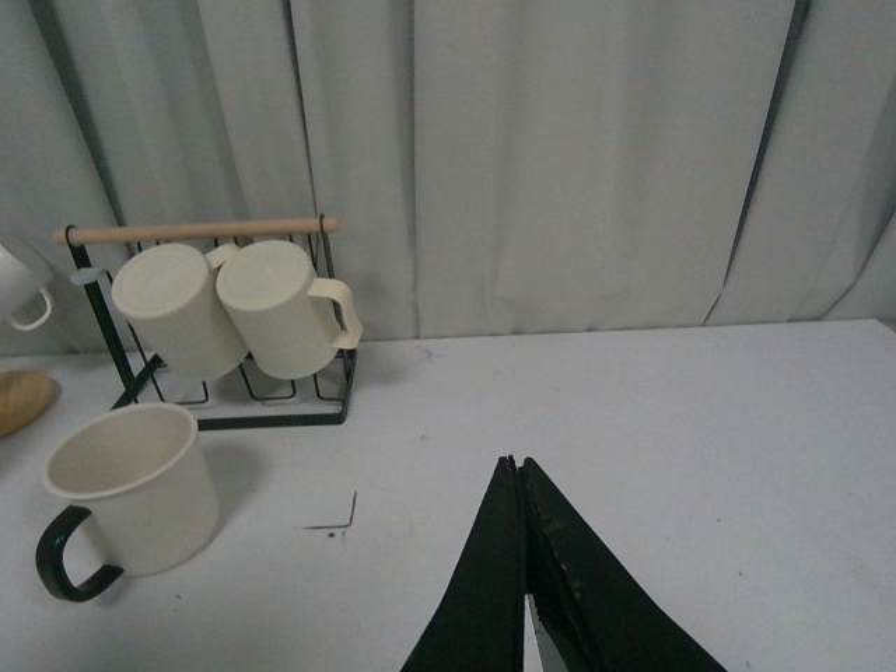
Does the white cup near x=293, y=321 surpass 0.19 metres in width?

Nope

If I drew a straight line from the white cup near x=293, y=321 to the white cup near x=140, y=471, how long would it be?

0.160 metres

